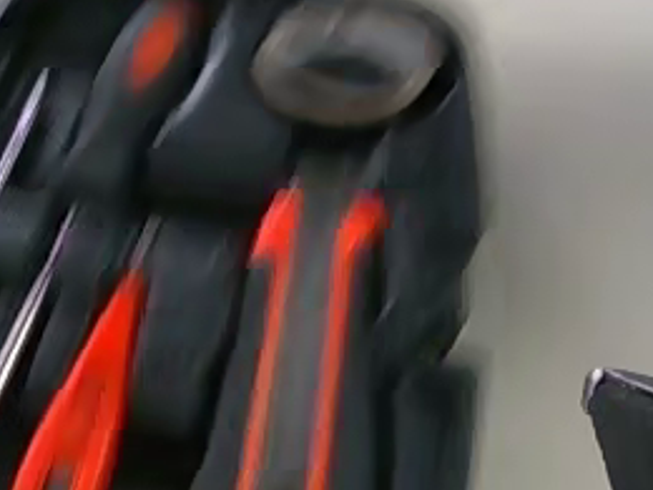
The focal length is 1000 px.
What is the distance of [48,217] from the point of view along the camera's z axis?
0.762 ft

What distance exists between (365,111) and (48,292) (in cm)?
10.1

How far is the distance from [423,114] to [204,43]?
6.8 cm

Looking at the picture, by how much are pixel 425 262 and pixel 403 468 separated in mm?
54

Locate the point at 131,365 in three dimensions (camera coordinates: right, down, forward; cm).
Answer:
(-4.1, 2.6, 20.6)

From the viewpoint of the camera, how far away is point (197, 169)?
0.833 feet

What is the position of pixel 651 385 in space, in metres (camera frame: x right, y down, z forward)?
(0.030, 0.013, 0.097)

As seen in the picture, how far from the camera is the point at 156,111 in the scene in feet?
0.87

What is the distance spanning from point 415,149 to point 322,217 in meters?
0.03

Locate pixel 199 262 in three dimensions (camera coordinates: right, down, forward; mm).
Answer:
(-29, 4, 225)

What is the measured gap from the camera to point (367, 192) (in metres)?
0.25

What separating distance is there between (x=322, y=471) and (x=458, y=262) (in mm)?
67

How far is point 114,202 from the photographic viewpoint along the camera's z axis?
0.24 m

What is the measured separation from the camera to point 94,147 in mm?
248

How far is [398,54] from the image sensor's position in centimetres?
28.8

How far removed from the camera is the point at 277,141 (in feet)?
0.85

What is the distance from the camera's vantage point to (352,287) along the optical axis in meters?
0.23

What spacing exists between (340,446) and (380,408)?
1.4cm
